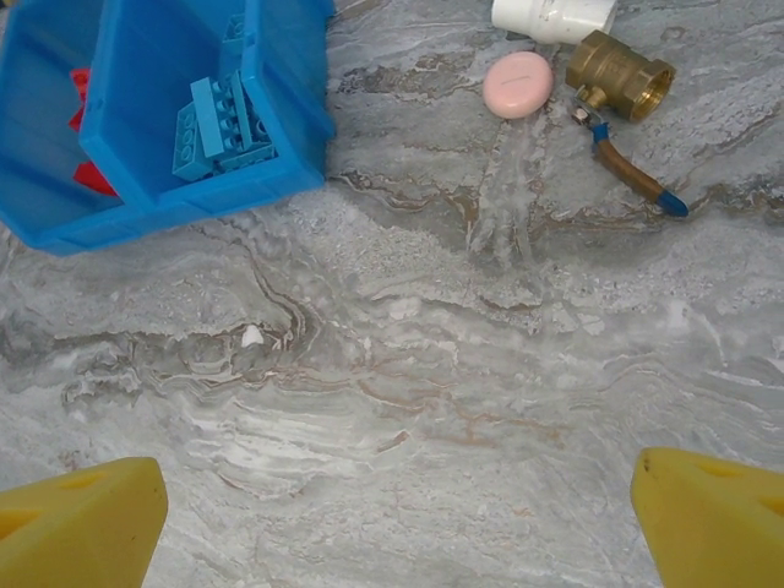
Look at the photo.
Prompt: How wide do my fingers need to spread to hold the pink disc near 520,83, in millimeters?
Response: About 48 millimeters, judging by the image.

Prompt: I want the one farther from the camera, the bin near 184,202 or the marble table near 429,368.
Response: Farther: the bin

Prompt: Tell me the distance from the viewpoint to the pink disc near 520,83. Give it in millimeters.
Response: Somewhere near 333 millimeters.

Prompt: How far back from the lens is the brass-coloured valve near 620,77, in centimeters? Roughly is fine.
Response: That's 29 centimeters.

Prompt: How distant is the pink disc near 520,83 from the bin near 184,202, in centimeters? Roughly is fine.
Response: That's roughly 27 centimeters.

